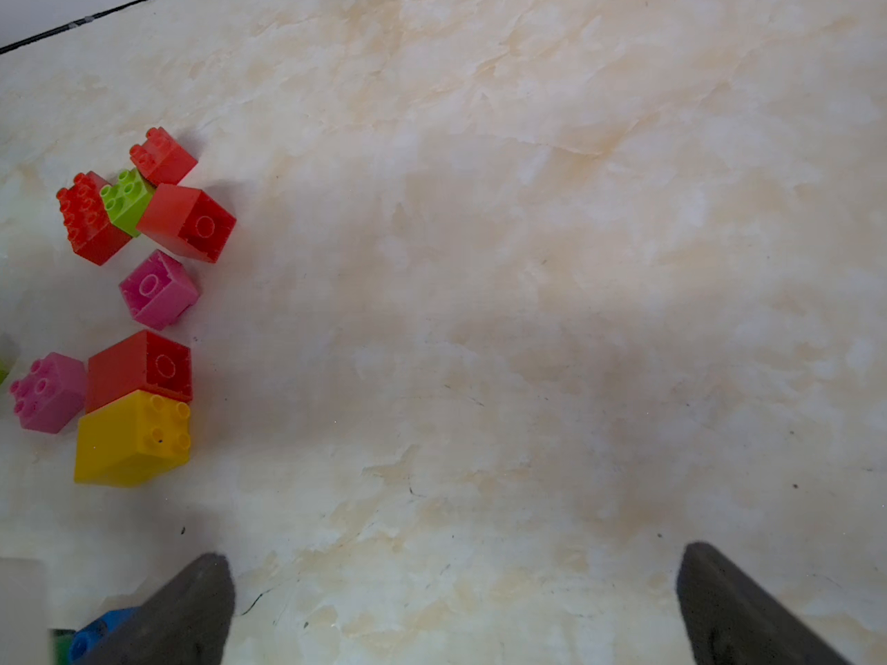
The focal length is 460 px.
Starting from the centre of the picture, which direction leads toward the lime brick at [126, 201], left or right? left
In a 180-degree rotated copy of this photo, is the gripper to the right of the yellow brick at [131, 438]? no
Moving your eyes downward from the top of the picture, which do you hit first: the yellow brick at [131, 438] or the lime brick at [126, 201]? the lime brick
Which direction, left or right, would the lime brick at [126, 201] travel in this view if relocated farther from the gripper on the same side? left
